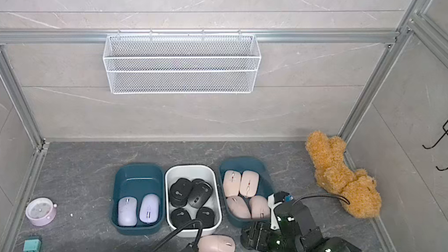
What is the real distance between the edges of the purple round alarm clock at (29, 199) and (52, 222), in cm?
11.4
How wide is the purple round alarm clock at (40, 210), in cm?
9.5
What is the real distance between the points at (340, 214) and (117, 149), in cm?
80.2
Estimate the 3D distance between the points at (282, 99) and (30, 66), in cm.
85.4
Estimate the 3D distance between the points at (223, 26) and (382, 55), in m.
0.515
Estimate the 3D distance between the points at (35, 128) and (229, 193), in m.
0.762
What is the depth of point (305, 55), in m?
1.001
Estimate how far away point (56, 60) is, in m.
1.013
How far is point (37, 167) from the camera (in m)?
1.189
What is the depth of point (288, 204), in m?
0.658
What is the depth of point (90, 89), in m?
1.088
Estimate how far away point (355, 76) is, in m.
1.056
